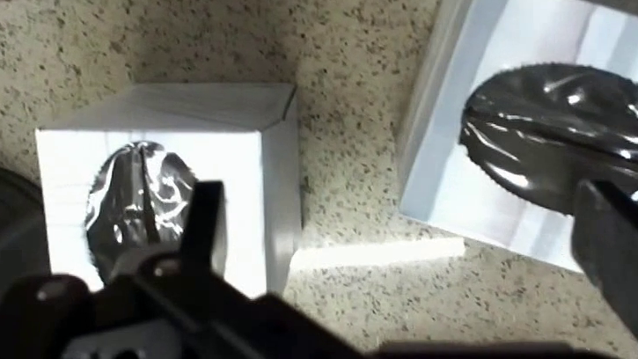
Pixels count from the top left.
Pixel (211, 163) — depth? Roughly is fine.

12 inches

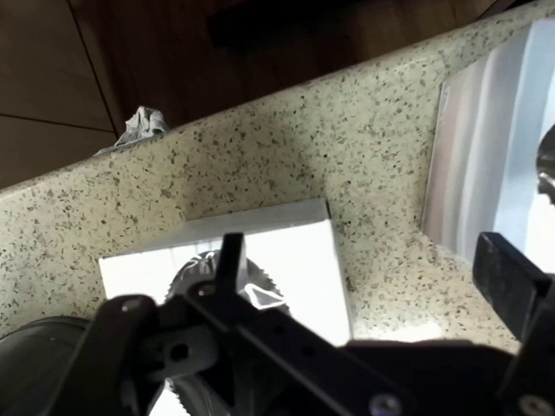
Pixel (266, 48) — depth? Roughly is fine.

45 inches

